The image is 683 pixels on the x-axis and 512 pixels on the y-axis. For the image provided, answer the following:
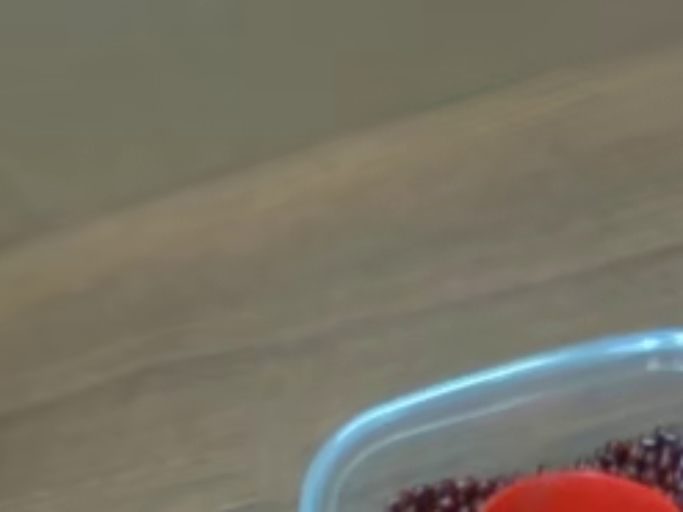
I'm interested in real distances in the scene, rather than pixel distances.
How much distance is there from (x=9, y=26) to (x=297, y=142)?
0.613 ft

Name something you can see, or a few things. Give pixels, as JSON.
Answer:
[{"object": "clear tub", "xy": [344, 477]}]

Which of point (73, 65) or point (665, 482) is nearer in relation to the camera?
point (665, 482)

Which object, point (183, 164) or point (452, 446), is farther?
point (183, 164)

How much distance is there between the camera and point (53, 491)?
1.394 ft

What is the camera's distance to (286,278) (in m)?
0.49

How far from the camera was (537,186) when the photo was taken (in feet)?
1.61

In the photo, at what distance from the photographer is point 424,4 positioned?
524 mm

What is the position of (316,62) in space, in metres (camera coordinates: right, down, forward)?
(-0.016, -0.115, 0.538)

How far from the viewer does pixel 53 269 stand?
556mm

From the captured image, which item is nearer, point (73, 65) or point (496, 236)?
point (496, 236)

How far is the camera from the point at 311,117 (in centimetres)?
56.2

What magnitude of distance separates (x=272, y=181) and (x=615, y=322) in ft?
0.77

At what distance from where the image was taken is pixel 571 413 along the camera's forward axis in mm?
321

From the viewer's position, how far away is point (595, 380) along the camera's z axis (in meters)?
0.32

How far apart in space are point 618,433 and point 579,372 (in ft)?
0.11

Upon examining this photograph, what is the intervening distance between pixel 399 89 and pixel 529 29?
82 mm

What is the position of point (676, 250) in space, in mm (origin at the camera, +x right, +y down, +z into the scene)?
(153, -2, 435)
